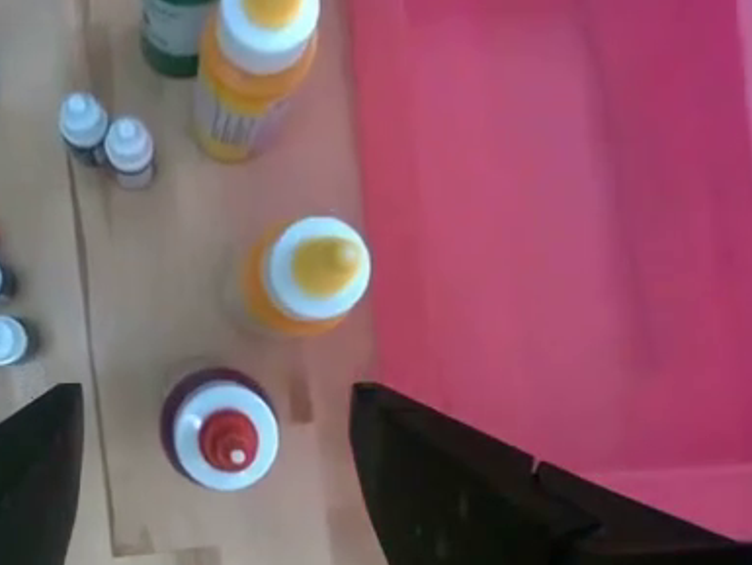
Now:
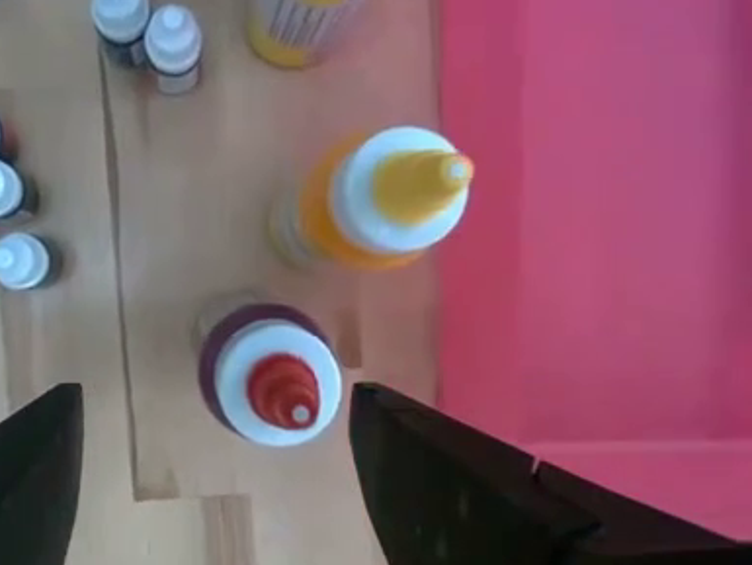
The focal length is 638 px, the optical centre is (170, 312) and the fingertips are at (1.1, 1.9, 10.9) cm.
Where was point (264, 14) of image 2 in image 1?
[205, 120]
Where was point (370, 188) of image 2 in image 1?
[290, 268]
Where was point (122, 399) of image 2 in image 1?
[98, 463]
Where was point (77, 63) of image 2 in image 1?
[47, 165]
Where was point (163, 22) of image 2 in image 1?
[119, 132]
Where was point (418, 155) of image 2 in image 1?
[322, 241]
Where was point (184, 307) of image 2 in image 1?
[150, 375]
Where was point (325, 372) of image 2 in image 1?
[264, 425]
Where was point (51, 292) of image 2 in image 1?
[30, 367]
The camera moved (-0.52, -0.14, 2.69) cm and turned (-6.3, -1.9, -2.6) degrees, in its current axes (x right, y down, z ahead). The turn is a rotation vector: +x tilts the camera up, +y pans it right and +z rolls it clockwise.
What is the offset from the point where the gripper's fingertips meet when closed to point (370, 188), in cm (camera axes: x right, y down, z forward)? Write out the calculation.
Same point in image 1: (290, 268)
Lens distortion: small
Without the rotation = (290, 268) rotated by (6.3, 1.9, 2.6) degrees = (317, 202)
Parallax in x = 317 - 370 = -53 px
Pixels from centre = 317 - 170 = 147 px
Depth = (focal length * move right - pixels from centre * move ahead) / parallax = (638 * (-0.52) - 147 * 2.69) / (-53) = (-331.76 - 395.43) / (-53) = -727.19 / (-53) = 13.7 cm
Right of the camera = (x - centre x) * depth / focal length = (370 - 170) * 13.7 / 638 = 4.3 cm
Down from the camera = (y - centre y) * depth / focal length = (188 - 312) * 13.7 / 638 = -2.7 cm
Offset = (right, down, depth) - fingertips = (4.3, -2.7, 13.7) - (1.1, 1.9, 10.9) = (3.2, -4.6, 2.8) cm
If I closed now, would that point be between the fingertips? no
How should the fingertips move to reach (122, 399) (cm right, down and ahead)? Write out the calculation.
Same point in image 1: (98, 463)
Lens distortion: small
Without the rotation = (98, 463) rotated by (6.3, 1.9, 2.6) degrees = (116, 387)
Parallax in y = 387 - 399 = -12 px
Pixels from centre = 387 - 312 = 75 px
Depth = (focal length * move down - pixels from centre * move ahead) / parallax = (638 * (-0.14) - 75 * 2.69) / (-12) = (-89.32 - 201.75) / (-12) = -291.07 / (-12) = 24.3 cm
Right of the camera = (x - centre x) * depth / focal length = (122 - 170) * 24.3 / 638 = -1.8 cm
Down from the camera = (y - centre y) * depth / focal length = (399 - 312) * 24.3 / 638 = 3.3 cm
Offset = (right, down, depth) - fingertips = (-1.8, 3.3, 24.3) - (1.1, 1.9, 10.9) = (-2.9, 1.4, 13.4) cm
If I closed now, would that point be between the fingertips? no
